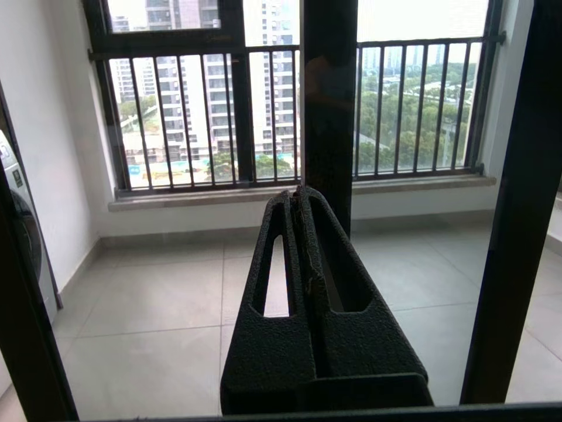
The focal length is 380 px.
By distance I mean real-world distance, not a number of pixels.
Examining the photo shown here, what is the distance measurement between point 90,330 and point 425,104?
2098 millimetres

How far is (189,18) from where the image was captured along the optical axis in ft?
6.38

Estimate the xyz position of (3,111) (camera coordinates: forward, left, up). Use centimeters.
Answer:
(128.2, 98.6, 35.3)

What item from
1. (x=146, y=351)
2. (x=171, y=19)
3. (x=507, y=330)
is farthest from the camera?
(x=171, y=19)

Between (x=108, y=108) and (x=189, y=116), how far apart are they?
0.44m

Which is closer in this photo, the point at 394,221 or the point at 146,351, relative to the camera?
the point at 146,351

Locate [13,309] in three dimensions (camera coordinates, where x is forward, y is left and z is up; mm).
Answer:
(613, 456, -168)

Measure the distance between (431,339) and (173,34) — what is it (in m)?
1.88

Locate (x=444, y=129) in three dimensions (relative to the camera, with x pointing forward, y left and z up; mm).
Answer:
(2331, -993, 498)

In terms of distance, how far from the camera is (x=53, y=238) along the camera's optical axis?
158.0cm

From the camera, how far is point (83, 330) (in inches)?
55.75

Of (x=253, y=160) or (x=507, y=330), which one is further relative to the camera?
(x=253, y=160)

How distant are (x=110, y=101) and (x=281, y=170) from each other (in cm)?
104.9

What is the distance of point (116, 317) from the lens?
1.48 metres

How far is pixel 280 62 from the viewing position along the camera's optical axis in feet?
6.80

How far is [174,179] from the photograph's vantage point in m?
2.26

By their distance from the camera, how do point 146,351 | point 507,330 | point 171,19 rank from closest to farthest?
point 507,330, point 146,351, point 171,19

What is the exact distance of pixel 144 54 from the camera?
1975mm

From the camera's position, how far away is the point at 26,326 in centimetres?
62.9

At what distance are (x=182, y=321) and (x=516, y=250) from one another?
1.17 m

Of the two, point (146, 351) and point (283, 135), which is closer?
point (146, 351)

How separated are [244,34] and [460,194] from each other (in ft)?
5.08

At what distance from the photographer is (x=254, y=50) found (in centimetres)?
202.4
